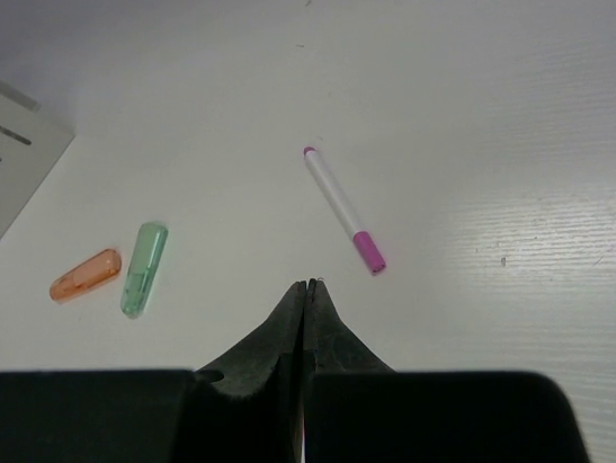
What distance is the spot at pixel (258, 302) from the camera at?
around 351 millimeters
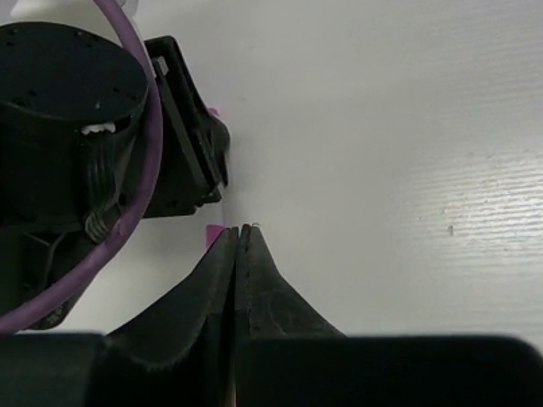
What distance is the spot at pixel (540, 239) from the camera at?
around 286 millimeters
